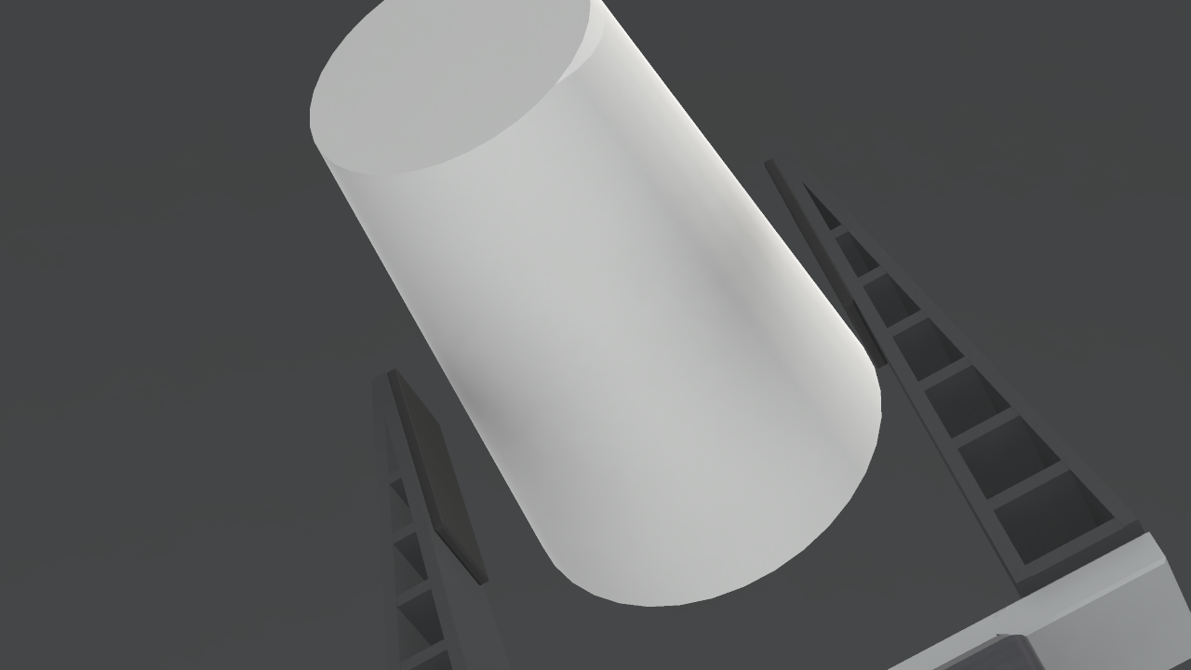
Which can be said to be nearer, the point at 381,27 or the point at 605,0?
the point at 381,27

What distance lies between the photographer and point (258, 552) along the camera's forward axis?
1755 mm

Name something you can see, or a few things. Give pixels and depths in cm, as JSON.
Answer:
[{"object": "cup", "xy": [598, 293], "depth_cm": 38.0}]

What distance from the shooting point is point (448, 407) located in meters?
1.89

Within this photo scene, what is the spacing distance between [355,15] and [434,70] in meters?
2.07

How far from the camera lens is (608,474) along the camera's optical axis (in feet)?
1.33

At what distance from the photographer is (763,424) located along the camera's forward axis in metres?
0.41

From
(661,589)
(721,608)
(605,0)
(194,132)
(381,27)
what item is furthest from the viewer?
(605,0)

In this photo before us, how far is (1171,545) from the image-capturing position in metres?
1.76

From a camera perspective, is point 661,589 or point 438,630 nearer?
point 438,630

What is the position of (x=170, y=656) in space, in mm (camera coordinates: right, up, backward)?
(-316, -239, -1667)

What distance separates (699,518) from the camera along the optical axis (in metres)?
0.41

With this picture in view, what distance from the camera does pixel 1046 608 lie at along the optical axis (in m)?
0.31

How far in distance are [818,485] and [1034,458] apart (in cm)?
8.6

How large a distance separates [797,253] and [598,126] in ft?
5.61

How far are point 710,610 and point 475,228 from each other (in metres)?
1.36

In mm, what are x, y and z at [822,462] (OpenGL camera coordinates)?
(42, -24, -419)

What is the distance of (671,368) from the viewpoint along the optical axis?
1.288ft
